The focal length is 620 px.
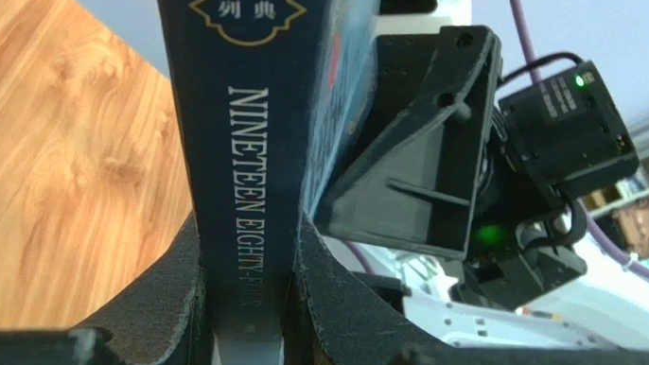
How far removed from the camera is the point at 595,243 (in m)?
0.440

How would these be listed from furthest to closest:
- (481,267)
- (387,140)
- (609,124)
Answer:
(481,267), (609,124), (387,140)

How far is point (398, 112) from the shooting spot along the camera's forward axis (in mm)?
253

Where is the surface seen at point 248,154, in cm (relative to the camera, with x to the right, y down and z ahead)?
(-1.0, -0.4, 7.7)

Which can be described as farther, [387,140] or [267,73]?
[387,140]

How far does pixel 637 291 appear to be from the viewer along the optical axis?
45.4 cm

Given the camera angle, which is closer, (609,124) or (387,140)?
(387,140)

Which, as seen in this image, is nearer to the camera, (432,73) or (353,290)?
(353,290)

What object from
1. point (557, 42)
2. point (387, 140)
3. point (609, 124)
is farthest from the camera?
point (557, 42)

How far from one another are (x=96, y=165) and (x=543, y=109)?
359 millimetres

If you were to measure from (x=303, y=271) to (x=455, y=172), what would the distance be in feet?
0.567

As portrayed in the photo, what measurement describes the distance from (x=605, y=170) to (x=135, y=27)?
0.478 metres

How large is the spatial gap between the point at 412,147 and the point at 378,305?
0.518 ft

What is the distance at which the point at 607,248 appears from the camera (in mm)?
446

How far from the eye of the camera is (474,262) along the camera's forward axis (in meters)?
0.378

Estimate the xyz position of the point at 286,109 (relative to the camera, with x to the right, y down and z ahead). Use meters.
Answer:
(-0.005, -0.008, 0.070)

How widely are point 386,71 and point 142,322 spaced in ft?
0.719

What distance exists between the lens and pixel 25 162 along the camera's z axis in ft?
1.479

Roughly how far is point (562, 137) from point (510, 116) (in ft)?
0.091

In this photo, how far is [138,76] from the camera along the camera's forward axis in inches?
24.09

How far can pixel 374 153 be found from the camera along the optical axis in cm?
22.4

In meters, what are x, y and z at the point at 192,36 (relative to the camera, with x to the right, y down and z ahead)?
(-0.013, -0.015, 0.060)

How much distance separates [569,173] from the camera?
337 millimetres
